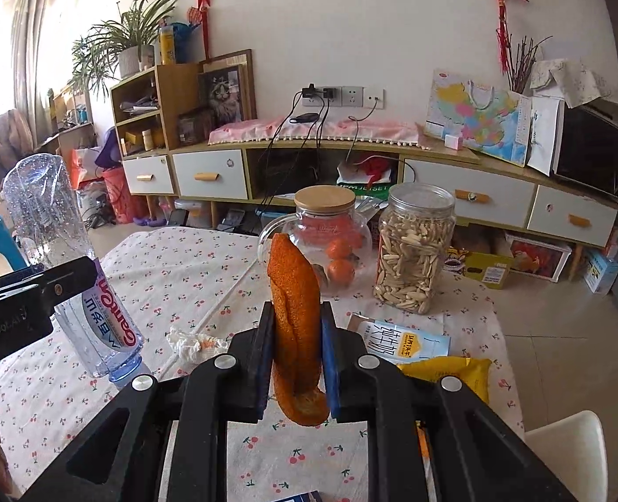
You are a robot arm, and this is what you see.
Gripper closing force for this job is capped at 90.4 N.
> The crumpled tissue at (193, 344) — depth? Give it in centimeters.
About 27.0 cm
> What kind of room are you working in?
A home living room
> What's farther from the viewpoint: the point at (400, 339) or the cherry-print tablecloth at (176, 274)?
The cherry-print tablecloth
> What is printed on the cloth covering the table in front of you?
Small red cherries
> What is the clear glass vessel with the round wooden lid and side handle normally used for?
Holding and pouring drinks
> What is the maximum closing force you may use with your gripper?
90.4 N
